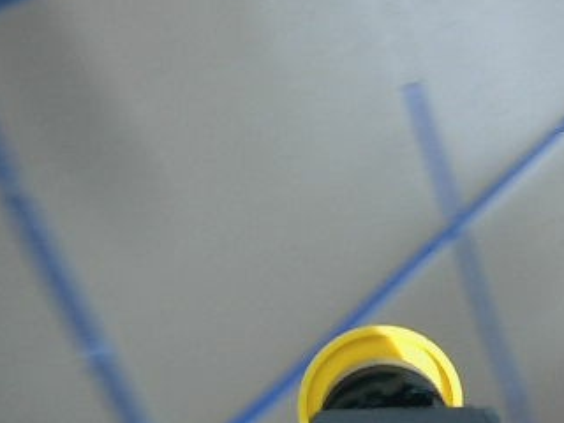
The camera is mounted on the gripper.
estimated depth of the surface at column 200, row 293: 0.494 m
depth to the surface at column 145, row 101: 0.466 m
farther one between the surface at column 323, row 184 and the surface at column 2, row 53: the surface at column 323, row 184
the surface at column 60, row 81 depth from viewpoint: 0.433 m
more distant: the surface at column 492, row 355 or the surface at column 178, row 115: the surface at column 492, row 355
